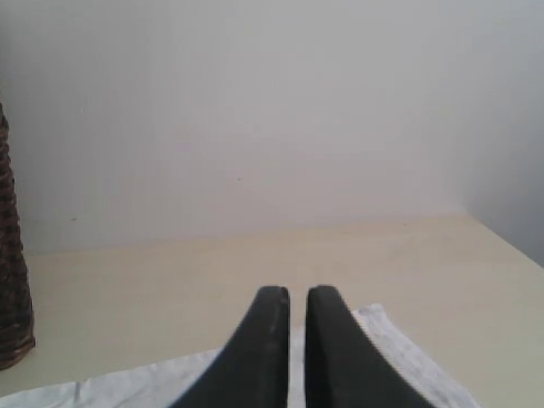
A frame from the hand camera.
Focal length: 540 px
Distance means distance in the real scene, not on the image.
The vector from the point at (454, 361) to the point at (216, 376) has a length of 17.9 in.
The distance from the camera to the point at (522, 391) is 17.8 in.
The 3D distance between the point at (386, 135) and the point at (273, 31) comes to 8.0 in.
Given the point at (417, 274) and the point at (216, 376), the farther one from the lens is the point at (417, 274).
Of the point at (256, 83) and the point at (454, 361), the camera is closer to the point at (454, 361).
